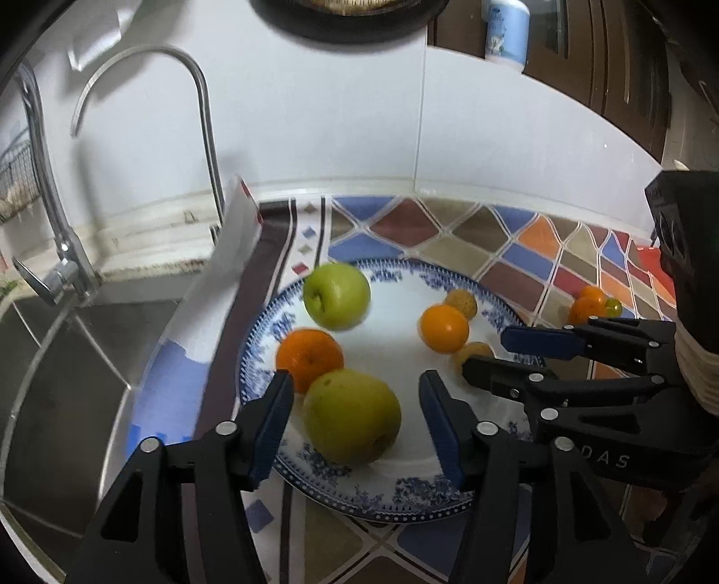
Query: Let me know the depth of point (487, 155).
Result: approx. 307 mm
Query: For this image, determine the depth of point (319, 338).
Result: approx. 160 mm
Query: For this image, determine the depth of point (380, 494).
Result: approx. 115 mm
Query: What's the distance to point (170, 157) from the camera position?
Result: approx. 265 mm
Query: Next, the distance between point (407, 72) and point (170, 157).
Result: approx. 315 mm
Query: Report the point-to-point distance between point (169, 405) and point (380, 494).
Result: approx. 157 mm
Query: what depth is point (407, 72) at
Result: approx. 233 mm
